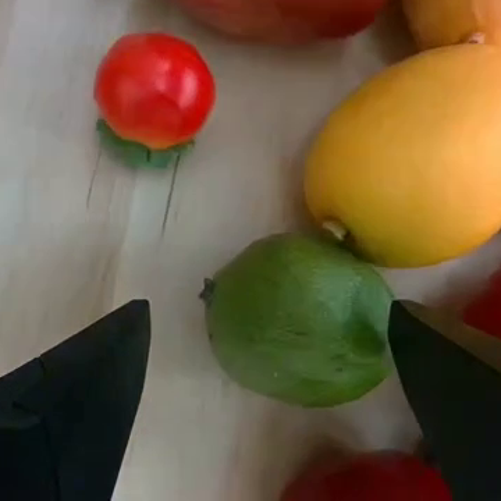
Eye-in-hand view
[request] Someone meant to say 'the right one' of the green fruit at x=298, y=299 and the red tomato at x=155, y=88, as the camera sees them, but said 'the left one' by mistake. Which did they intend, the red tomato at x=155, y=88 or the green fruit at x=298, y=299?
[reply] the green fruit
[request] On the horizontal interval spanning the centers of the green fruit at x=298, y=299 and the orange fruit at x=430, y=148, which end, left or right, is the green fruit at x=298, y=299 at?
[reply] left
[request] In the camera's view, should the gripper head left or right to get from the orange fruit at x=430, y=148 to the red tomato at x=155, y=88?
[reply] left
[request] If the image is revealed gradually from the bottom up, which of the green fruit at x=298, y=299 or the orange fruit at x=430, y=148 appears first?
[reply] the green fruit
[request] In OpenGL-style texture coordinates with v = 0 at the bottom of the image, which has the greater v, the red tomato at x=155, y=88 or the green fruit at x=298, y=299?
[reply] the red tomato
